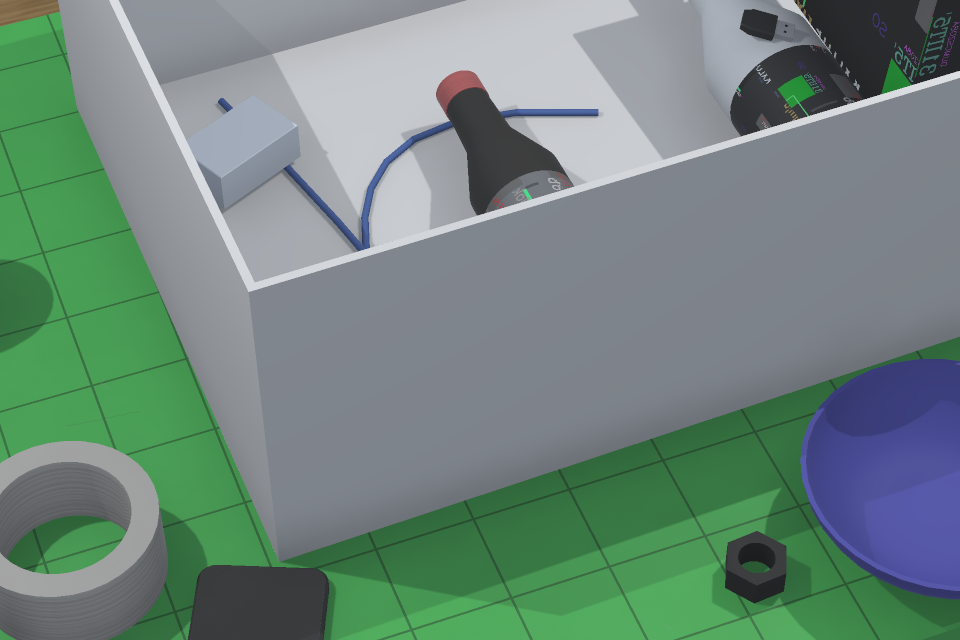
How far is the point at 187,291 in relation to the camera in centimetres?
138.9

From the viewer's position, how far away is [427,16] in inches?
65.52

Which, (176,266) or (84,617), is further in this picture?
(176,266)

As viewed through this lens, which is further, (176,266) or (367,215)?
(367,215)

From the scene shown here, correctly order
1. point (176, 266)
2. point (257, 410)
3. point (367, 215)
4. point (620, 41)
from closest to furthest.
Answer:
1. point (257, 410)
2. point (176, 266)
3. point (367, 215)
4. point (620, 41)

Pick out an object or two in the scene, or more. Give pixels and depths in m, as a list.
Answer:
- block (244, 149): 1.532 m
- USB stick (766, 26): 1.527 m

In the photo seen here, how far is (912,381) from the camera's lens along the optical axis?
1.405 m

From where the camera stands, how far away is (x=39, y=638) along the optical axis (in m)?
1.320

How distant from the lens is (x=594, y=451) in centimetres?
140.7

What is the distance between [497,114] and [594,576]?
1.080ft

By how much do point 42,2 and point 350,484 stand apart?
55.3 centimetres

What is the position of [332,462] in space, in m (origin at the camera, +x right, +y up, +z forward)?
(-0.079, -0.076, 1.319)

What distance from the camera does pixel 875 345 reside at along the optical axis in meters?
1.443

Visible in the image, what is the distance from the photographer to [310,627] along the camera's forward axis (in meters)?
1.323

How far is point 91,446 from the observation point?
1357 mm

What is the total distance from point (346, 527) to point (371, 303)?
17.6cm

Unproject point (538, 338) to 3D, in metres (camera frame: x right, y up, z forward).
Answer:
(0.031, -0.010, 1.314)

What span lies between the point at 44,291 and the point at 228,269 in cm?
30.0
